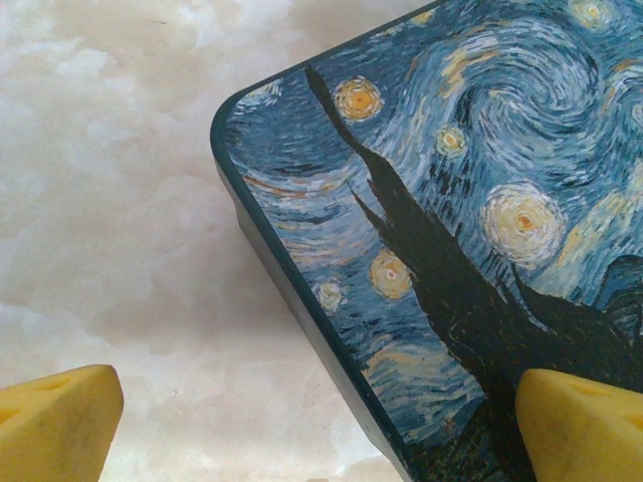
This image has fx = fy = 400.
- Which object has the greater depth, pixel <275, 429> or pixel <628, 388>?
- pixel <275, 429>
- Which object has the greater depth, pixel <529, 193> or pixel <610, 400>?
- pixel <529, 193>
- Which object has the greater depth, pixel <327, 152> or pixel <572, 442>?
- pixel <327, 152>
